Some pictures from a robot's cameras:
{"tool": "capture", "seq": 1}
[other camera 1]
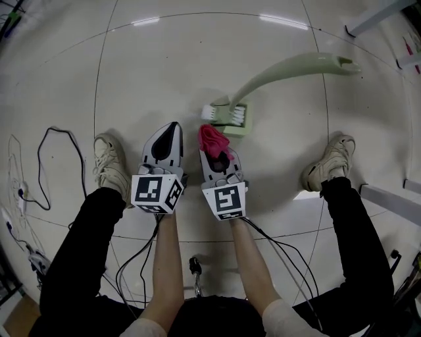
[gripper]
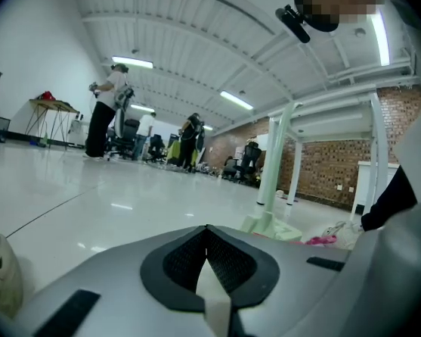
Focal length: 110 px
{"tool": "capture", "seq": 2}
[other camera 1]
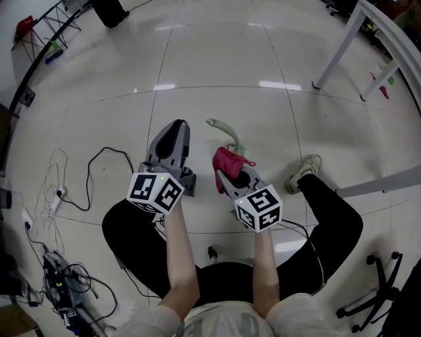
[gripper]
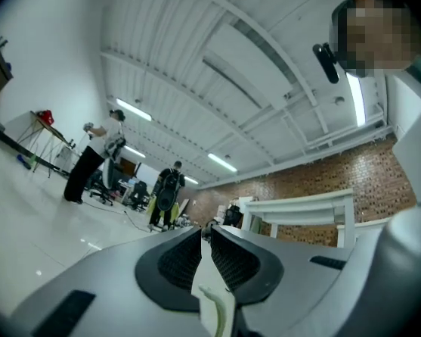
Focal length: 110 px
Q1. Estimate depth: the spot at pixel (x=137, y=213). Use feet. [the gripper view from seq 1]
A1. 1.0 feet

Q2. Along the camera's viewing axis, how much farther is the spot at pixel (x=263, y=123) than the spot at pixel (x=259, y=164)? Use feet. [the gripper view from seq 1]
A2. 1.9 feet

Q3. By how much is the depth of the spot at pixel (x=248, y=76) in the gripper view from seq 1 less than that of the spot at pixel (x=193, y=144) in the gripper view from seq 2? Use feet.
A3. 5.0 feet

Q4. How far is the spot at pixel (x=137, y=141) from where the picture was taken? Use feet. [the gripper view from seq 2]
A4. 16.4 feet

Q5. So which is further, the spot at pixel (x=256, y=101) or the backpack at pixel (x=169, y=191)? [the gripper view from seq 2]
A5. The backpack at pixel (x=169, y=191)

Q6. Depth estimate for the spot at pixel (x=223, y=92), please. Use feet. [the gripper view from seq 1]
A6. 9.9 feet

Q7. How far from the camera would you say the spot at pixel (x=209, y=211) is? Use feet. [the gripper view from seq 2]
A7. 16.9 feet

